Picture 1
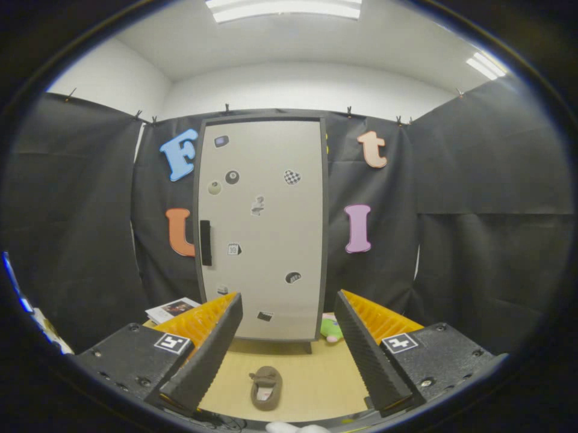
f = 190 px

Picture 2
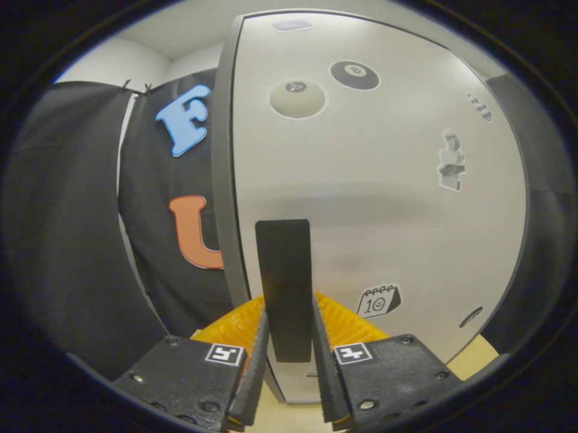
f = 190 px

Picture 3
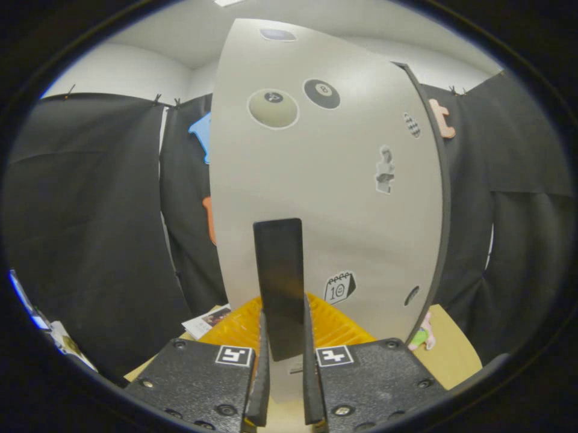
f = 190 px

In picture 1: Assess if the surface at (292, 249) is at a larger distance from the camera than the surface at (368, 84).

no

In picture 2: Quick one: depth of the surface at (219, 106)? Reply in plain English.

14.0 cm from the camera.

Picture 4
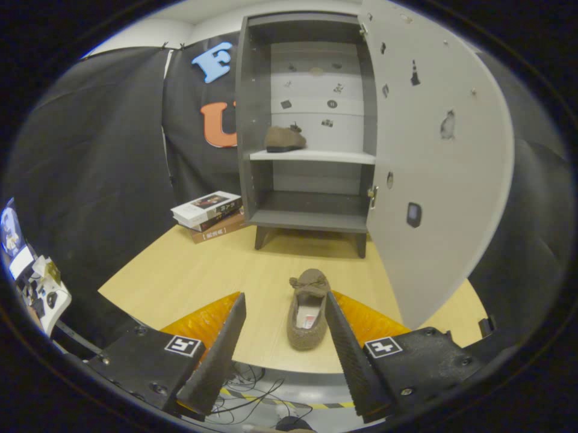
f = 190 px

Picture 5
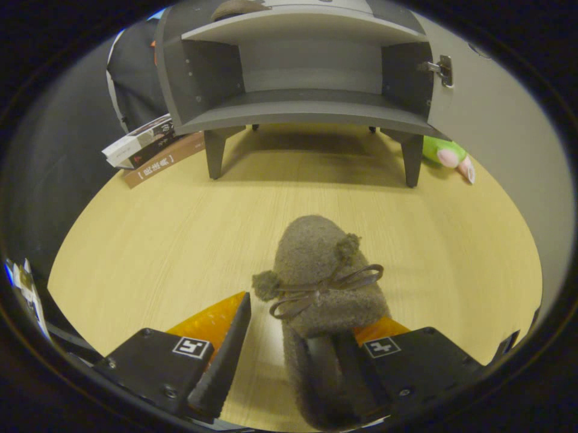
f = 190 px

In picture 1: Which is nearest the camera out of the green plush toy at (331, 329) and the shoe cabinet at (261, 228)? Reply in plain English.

That's the shoe cabinet.

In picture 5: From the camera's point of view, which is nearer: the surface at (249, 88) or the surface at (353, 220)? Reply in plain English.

Looks like the surface at (353, 220).

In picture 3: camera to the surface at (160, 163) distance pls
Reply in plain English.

Maybe 88.0 cm.

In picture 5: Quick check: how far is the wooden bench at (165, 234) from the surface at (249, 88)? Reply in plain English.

Roughly 49.2 cm in a straight line.

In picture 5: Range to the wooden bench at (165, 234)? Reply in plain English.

Somewhere near 23.8 cm.

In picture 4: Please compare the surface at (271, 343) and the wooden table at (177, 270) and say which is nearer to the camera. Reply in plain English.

Should be the surface at (271, 343).

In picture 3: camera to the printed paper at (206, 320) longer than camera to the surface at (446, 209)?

yes

